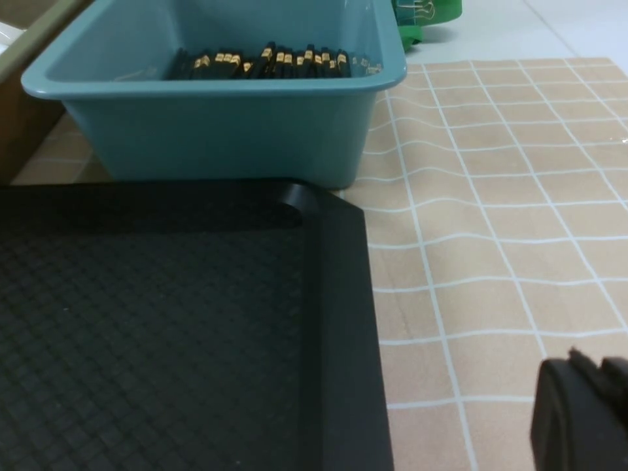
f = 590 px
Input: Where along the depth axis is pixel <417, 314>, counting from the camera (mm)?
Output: 313 mm or so.
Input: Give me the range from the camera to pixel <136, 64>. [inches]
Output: That's 19.5 in.
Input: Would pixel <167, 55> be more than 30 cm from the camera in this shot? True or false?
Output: true
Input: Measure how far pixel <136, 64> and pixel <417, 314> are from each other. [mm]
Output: Somewhere around 323 mm.
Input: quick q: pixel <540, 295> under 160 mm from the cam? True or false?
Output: false
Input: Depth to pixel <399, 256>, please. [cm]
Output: It's roughly 35.5 cm from the lens.
